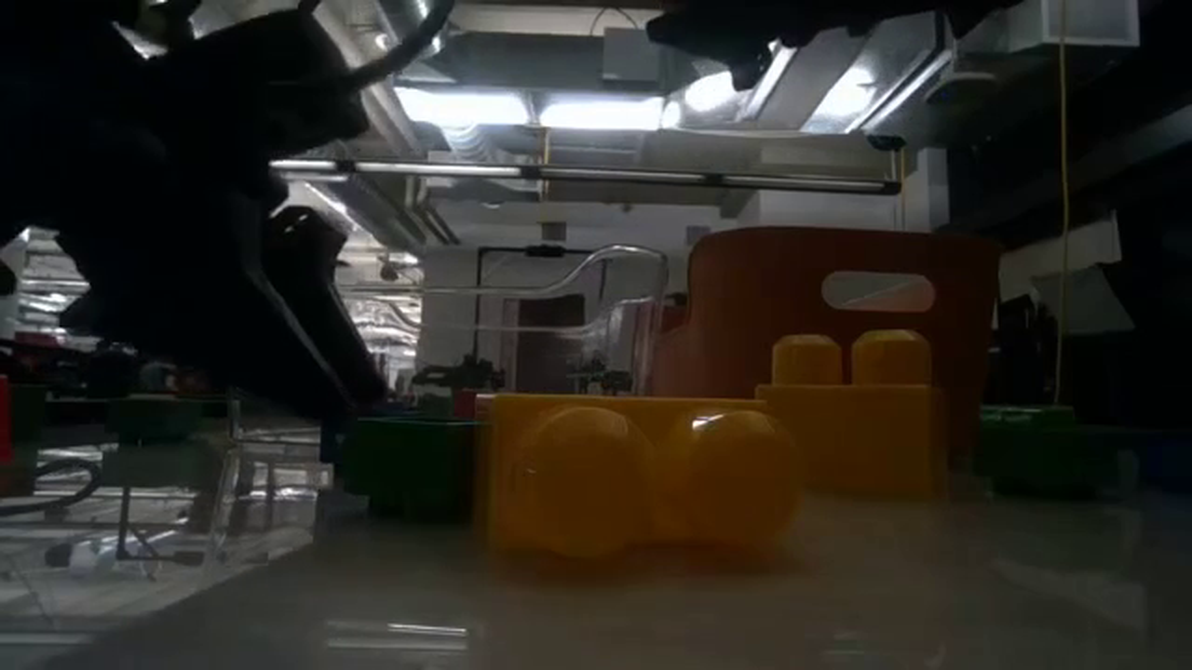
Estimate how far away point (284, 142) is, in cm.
23.8
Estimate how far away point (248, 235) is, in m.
0.195
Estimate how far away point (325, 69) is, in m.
0.211
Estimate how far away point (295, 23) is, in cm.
20.7
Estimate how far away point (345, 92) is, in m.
0.221
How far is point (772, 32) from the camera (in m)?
0.406
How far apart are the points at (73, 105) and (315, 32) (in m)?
0.095
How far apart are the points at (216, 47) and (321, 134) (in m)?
0.047
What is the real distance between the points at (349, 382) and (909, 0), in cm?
39.7
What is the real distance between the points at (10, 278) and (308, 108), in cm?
10.2
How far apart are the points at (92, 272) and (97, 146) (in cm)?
5.1
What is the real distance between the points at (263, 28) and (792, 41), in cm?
32.6
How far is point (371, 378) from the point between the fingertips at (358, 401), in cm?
2.2
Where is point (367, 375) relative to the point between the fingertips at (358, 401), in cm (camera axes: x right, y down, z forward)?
-0.4, -0.9, 2.1
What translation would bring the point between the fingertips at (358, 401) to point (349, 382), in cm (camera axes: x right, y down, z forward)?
-1.2, -0.6, 2.0
